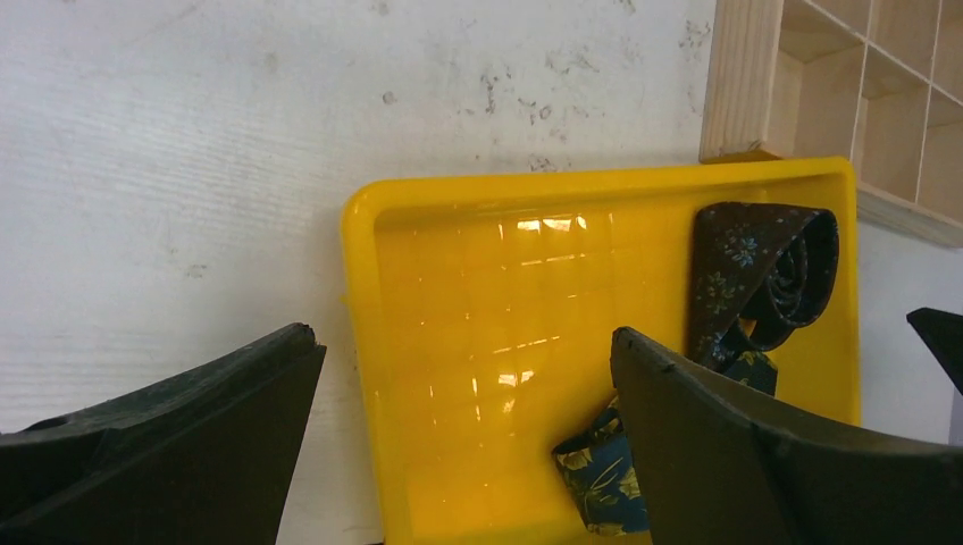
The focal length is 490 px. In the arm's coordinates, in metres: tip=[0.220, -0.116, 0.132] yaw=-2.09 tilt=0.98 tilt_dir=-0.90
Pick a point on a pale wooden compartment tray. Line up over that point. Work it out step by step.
Pale wooden compartment tray: at (837, 70)
Going straight down, the gripper lands at: (359, 310)
Offset right in the picture ~ 0.374 m
Offset up in the picture ~ 0.185 m
Picture right, in the arm's axes = (cos(yaw), sin(yaw)) = (cos(-2.09), sin(-2.09)) = (-0.496, -0.868)
Picture up, in the arm's axes = (-sin(yaw), cos(yaw)) = (0.868, -0.496)
Move = offset right * picture right + offset up * picture up = 0.374 * (-0.496, -0.868) + 0.185 * (0.868, -0.496) = (-0.025, -0.416) m
Target = tip + move = (0.220, -0.116) + (-0.025, -0.416) = (0.195, -0.532) m
Length of the move = sqrt((-0.025)**2 + (-0.416)**2) = 0.417 m
Already lined up (within 0.02 m)? 0.417 >= 0.02, so no
